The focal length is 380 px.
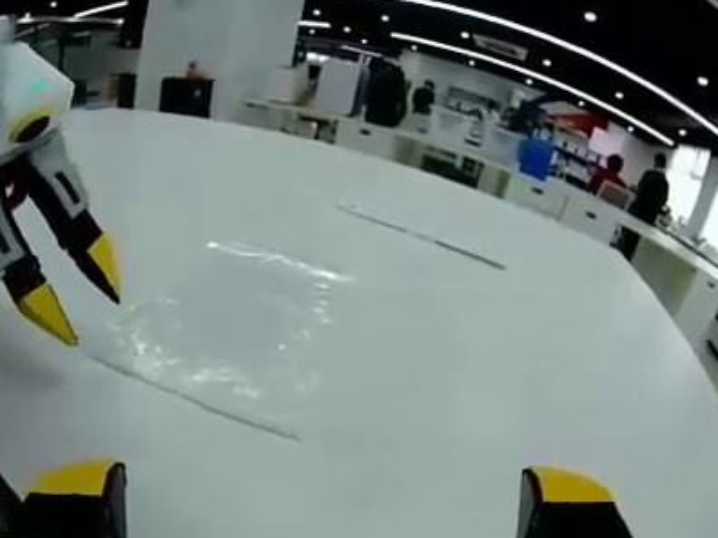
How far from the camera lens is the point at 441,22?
431.5 centimetres

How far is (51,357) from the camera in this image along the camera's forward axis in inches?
8.10

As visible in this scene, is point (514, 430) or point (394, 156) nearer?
point (514, 430)

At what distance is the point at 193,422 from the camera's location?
0.676 ft

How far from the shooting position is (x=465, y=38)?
4.442 meters

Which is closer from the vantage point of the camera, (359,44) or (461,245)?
(461,245)

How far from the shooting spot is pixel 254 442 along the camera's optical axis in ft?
0.680

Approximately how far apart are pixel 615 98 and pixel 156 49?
215.98 inches

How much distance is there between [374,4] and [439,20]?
0.883 meters

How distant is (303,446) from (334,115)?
2.384 metres

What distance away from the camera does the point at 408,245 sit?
22.26 inches

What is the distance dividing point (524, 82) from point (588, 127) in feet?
3.543

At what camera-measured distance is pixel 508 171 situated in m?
2.167

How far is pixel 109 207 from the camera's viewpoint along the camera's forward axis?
45.2 cm

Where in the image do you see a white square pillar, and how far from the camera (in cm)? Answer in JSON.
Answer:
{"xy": [220, 2], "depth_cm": 216.3}

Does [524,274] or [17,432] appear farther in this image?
[524,274]

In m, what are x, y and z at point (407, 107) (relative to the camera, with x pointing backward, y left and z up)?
(-2.332, -0.328, 1.043)

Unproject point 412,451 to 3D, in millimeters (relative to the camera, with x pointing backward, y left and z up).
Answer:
(-231, -37, -119)
